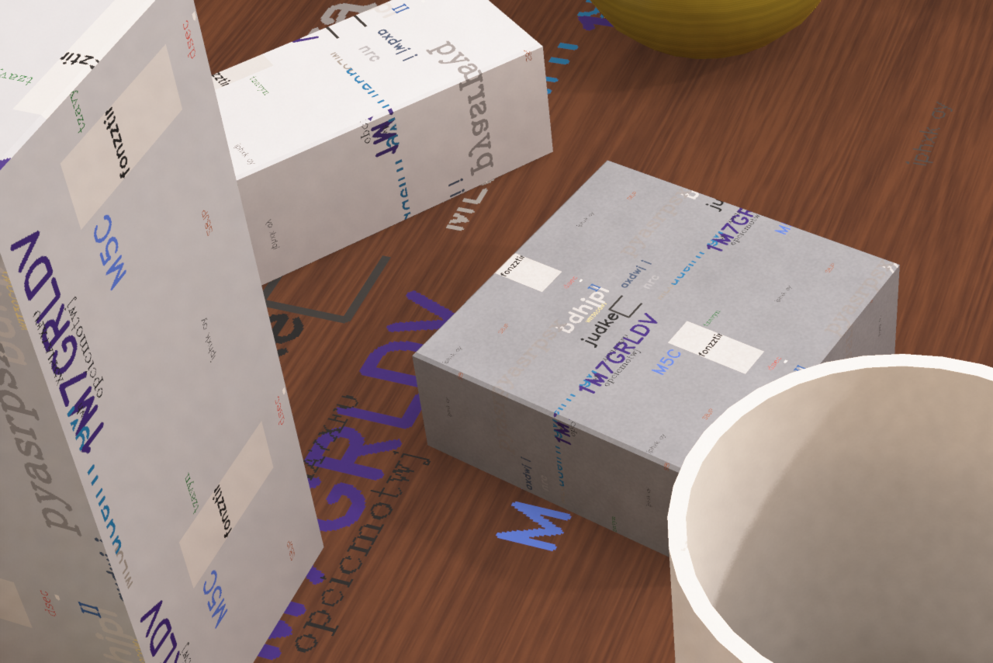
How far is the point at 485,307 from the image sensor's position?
463 mm

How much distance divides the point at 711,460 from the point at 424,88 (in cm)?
20.7

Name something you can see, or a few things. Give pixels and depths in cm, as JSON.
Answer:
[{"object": "box", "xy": [638, 342], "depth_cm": 44.9}]

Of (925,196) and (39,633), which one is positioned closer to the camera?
(39,633)

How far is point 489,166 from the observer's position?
0.543 metres

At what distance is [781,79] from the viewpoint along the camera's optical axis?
568mm

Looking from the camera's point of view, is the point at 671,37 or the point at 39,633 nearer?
the point at 39,633

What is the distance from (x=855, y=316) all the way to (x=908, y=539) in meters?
0.083

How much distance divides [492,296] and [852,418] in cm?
12.9

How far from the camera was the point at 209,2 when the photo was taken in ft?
2.057

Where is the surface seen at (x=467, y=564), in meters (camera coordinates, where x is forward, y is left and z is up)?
(0.447, 0.007, -0.053)

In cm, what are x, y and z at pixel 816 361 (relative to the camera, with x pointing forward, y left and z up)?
(43.9, -7.1, -0.7)

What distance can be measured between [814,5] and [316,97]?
145 millimetres

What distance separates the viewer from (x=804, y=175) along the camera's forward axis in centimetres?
53.6

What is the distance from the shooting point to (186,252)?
14.51 inches

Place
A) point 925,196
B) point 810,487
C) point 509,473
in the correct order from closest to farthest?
1. point 810,487
2. point 509,473
3. point 925,196

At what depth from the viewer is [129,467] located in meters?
0.365

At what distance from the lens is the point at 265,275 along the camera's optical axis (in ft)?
1.713
